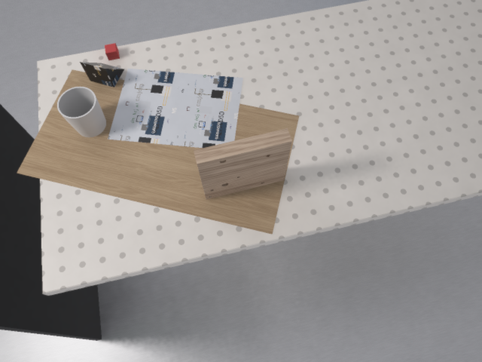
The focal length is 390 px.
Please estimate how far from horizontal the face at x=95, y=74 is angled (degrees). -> roughly 90 deg
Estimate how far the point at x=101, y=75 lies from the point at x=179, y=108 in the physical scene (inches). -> roughly 8.1 inches
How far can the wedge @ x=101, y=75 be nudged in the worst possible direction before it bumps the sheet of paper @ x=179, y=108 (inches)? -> roughly 0.3 inches
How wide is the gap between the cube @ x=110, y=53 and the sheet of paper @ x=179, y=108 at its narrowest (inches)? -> roughly 1.6 inches
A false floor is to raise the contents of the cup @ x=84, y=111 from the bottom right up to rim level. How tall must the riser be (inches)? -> roughly 3.4 inches
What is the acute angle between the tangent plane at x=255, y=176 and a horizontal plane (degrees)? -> roughly 90 deg
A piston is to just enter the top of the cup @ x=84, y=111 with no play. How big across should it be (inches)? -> roughly 3.1 inches
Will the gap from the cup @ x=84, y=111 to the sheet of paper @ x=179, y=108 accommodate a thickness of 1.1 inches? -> nope
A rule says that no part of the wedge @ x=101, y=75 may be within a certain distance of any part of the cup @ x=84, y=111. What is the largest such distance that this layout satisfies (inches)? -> roughly 2.9 inches
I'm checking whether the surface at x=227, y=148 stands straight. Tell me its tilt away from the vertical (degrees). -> roughly 90 deg
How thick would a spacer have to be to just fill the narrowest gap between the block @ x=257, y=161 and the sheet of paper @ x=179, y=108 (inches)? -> roughly 2.9 inches
